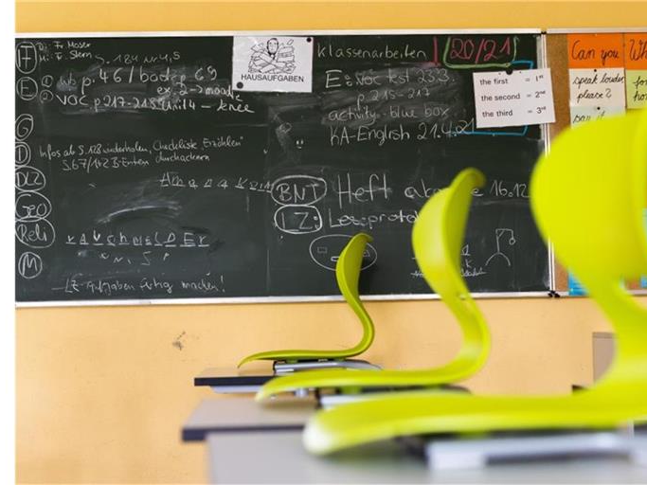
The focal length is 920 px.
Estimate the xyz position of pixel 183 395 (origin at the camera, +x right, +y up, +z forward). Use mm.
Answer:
(-655, -714, 4309)

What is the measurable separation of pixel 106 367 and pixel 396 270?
143cm

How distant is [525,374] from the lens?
4.38 metres

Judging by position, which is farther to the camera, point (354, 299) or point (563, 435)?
point (354, 299)

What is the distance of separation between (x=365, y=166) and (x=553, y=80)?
3.33 ft

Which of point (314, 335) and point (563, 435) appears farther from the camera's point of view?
point (314, 335)

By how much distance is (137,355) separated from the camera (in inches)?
169

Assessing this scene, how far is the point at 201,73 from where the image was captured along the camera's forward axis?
4.39 meters

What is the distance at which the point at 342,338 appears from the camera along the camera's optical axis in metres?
4.33

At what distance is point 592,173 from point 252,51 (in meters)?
3.43

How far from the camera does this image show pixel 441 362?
4.34 m

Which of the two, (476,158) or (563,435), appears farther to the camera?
(476,158)

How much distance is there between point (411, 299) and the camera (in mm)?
4341

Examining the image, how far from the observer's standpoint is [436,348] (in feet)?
14.3

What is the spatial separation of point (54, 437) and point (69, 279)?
0.73 meters

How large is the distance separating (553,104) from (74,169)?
2310 millimetres

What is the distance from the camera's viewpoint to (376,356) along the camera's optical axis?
437 centimetres

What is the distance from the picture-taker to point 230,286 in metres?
4.30

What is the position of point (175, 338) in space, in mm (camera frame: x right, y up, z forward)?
(-689, -448, 4301)

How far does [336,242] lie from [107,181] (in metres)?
1.11

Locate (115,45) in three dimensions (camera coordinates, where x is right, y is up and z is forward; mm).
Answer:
(-989, 933, 4385)
